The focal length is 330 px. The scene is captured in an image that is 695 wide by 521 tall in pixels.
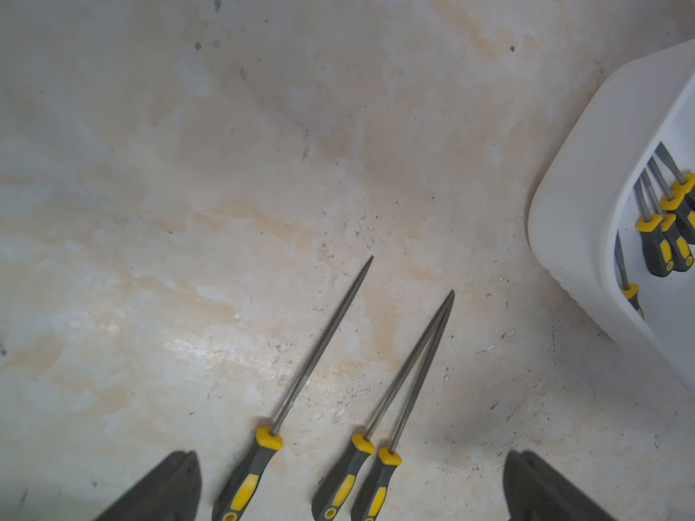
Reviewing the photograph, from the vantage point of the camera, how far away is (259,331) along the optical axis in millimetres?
181

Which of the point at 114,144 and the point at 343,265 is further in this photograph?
the point at 343,265

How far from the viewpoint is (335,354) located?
0.20 metres

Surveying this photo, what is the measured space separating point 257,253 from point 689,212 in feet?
1.17

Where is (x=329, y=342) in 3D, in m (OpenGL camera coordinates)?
(-0.011, -0.047, -0.199)

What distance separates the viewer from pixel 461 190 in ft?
0.69

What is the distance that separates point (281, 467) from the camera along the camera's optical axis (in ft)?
0.68

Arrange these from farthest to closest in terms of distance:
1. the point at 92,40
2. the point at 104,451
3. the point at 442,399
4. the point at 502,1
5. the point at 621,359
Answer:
the point at 621,359 → the point at 442,399 → the point at 502,1 → the point at 104,451 → the point at 92,40

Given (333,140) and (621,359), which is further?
(621,359)

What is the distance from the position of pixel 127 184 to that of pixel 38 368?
8.9cm

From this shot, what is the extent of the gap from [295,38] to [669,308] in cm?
39.4

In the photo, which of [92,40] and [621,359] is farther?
[621,359]

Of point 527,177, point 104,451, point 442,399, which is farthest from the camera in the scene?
point 442,399

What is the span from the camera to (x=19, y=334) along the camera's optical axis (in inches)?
5.46

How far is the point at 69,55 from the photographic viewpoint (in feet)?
0.41

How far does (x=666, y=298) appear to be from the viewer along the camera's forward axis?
0.32 metres

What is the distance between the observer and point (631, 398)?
1.181ft

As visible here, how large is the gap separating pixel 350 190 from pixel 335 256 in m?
0.04

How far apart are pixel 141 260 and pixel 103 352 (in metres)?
0.05

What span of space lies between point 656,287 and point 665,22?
0.671ft

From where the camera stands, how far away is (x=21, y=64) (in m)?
0.12

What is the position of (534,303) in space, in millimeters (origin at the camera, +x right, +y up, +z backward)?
(146, -32, -262)

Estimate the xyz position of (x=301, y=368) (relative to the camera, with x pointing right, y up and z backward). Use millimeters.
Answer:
(-28, -62, -196)
